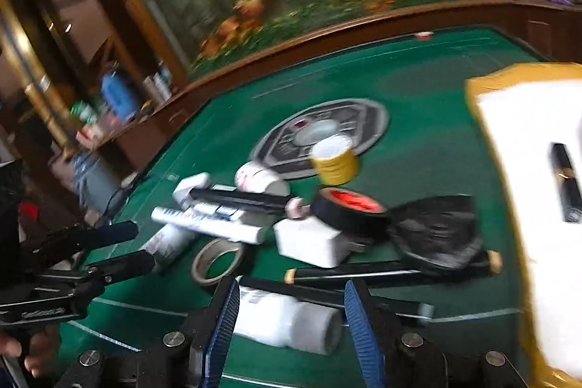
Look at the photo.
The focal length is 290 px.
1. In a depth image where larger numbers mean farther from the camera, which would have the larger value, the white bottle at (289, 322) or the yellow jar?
the yellow jar
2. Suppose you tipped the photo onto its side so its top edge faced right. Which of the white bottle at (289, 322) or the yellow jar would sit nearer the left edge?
the white bottle
